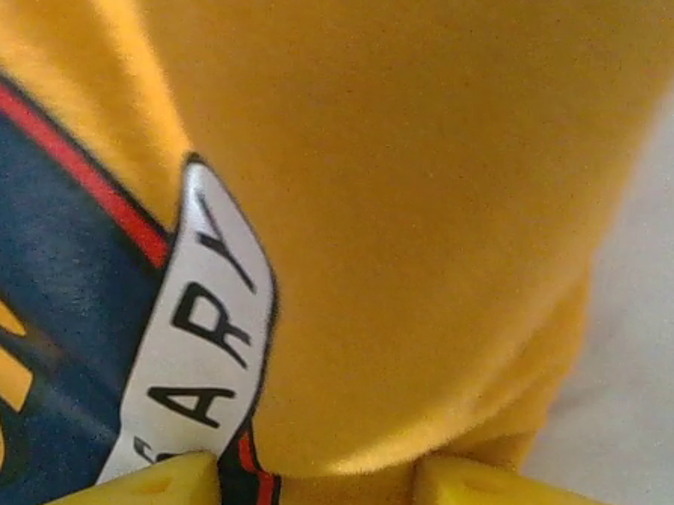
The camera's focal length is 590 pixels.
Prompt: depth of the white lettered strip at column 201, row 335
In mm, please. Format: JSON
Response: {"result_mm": 85}

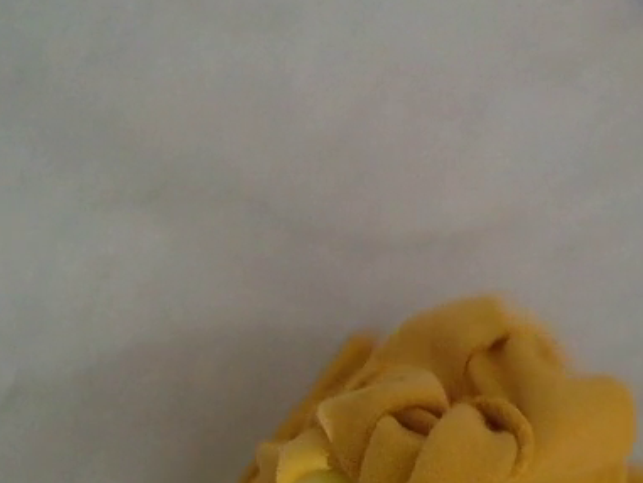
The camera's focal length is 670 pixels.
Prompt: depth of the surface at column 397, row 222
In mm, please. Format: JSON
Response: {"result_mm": 404}

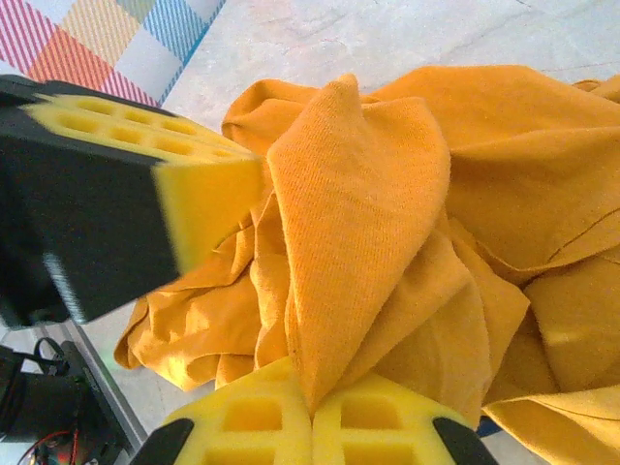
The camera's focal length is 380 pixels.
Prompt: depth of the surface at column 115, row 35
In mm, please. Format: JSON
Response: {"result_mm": 606}

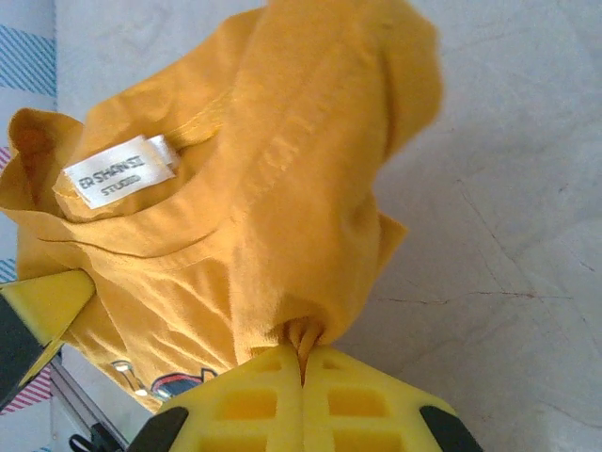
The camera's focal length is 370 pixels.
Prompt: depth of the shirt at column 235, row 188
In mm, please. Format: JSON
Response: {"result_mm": 99}

